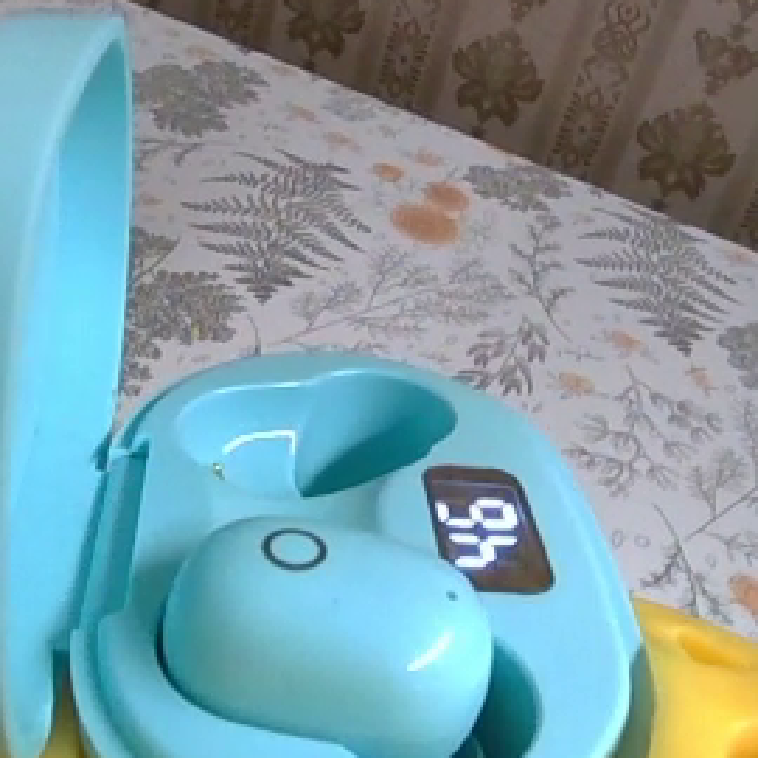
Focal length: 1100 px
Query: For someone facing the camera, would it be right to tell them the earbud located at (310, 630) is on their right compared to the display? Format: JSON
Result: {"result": "yes"}
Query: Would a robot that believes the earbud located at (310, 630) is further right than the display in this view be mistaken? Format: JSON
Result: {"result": "yes"}
